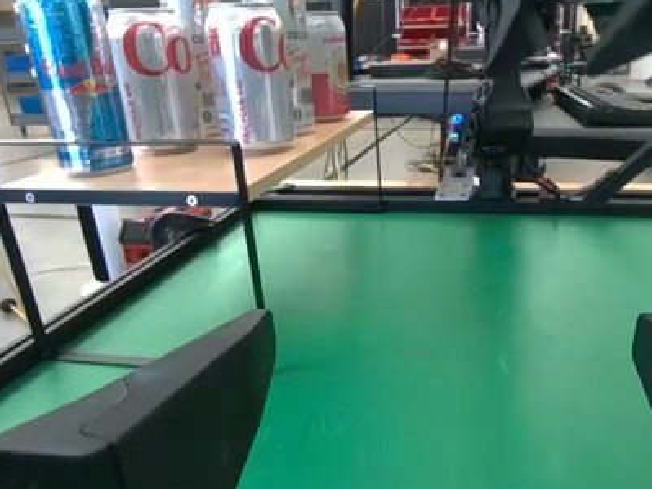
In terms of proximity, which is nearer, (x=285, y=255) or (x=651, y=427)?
(x=651, y=427)

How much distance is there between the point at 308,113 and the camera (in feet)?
1.831

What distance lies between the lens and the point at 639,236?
59.1 cm

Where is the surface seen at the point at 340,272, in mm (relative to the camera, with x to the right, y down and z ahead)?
(18, 30, 581)

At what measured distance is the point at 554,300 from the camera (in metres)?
0.471

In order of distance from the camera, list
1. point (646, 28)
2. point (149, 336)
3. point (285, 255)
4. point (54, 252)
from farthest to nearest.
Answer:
point (54, 252) → point (285, 255) → point (149, 336) → point (646, 28)

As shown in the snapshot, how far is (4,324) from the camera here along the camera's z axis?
233.4 centimetres

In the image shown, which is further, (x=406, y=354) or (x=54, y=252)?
(x=54, y=252)

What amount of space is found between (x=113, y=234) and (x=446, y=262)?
2.230 meters

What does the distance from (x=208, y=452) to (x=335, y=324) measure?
15.62 inches

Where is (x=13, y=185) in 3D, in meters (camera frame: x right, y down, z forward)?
(-0.224, -0.043, 0.423)

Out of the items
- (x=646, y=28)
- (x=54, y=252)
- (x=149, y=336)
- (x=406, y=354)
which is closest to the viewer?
(x=646, y=28)

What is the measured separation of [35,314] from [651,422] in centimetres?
46.9

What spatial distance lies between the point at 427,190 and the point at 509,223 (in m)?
0.153

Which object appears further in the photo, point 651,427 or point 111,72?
point 111,72

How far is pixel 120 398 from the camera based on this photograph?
0.237 ft

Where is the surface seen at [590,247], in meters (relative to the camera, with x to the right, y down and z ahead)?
(0.306, 0.004, 0.574)

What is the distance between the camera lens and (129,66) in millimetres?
470

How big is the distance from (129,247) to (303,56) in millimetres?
2040

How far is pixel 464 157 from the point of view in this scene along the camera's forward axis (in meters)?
0.758

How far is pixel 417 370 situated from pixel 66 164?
0.312 metres

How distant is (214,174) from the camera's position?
0.408 metres

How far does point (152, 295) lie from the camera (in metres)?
0.575
